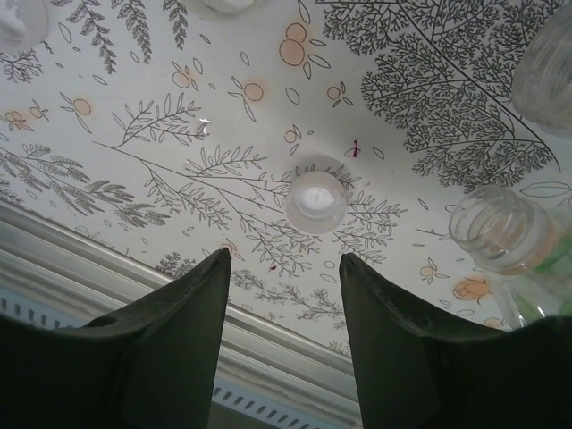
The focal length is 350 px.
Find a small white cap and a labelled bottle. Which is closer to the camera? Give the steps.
Small white cap: at (316, 194), depth ≈ 17.3 cm
Labelled bottle: at (519, 241), depth ≈ 13.2 cm
Comparison: 13.2 < 17.3
Closer: labelled bottle
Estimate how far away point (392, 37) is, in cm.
13.8
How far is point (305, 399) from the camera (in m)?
0.30
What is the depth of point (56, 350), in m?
0.04
